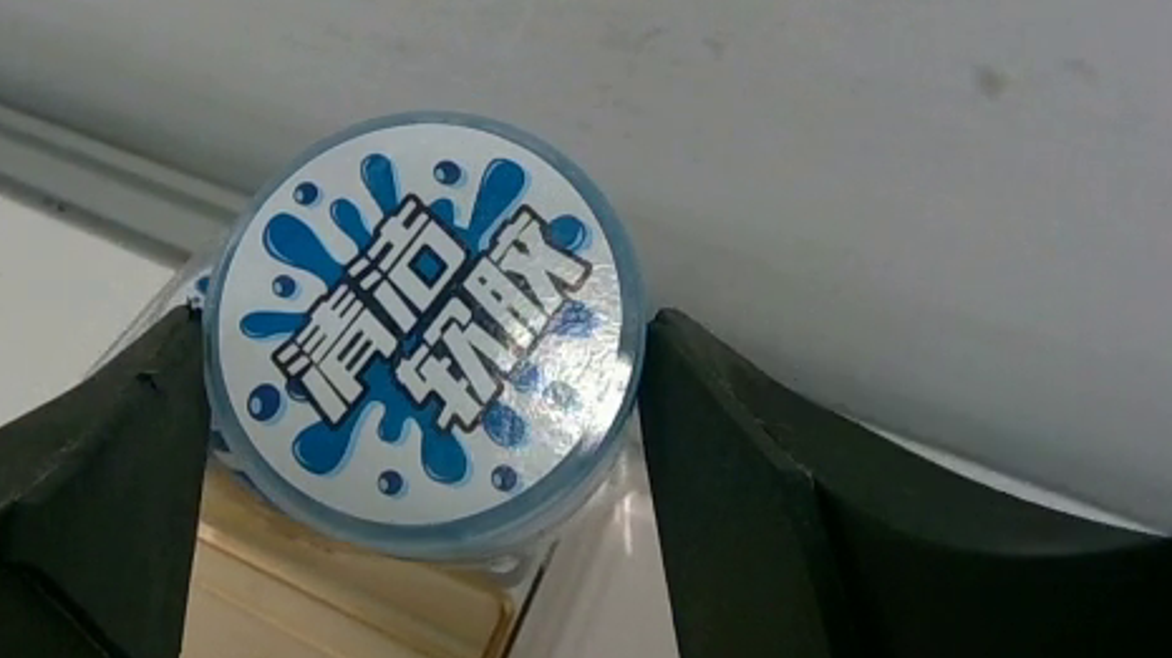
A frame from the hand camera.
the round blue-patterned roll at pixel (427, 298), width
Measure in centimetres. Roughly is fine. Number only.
6

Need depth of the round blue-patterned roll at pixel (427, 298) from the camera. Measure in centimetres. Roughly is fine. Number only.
14

